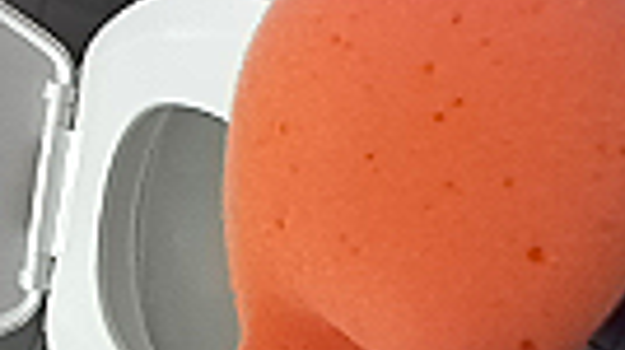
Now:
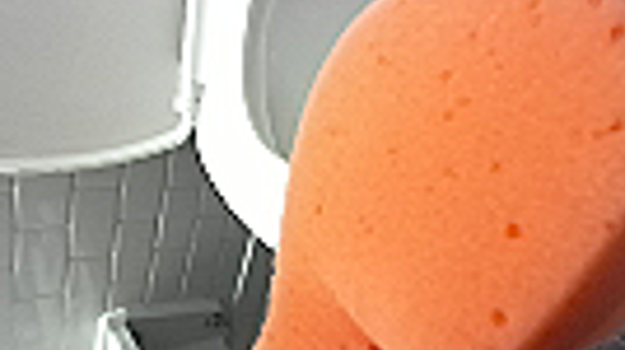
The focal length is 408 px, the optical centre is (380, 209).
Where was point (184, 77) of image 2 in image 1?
[31, 247]
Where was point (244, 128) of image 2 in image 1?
[94, 313]
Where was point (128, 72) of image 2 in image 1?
out of view
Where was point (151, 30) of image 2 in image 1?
out of view
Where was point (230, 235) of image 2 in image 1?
out of view
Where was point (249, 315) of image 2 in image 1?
out of view
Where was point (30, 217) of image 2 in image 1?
out of view
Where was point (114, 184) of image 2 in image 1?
out of view
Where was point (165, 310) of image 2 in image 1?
out of view
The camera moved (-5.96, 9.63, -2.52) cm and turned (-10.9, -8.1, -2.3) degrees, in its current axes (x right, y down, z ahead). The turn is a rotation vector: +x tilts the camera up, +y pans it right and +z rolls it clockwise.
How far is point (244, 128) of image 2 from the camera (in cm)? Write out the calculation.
Match in image 1: (94, 313)
Lens distortion: small
With the camera's turn undone = (94, 313) rotated by (10.9, 8.1, 2.3) degrees = (177, 219)
Shift in y = 219 − 128 = 91 px
Pixels from centre = 219 − 209 = 10 px
Depth = (focal length × move down − pixels from centre × move ahead) ÷ shift = (408 × 9.63 − 10 × (-2.52)) ÷ 91 = (3929.04 − (-25.2)) ÷ 91 = 3954.24 ÷ 91 = 43.5 cm
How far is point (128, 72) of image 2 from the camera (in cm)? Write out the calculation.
Match in image 1: out of view, so can't triangulate
Depth ≈ 44.2 cm
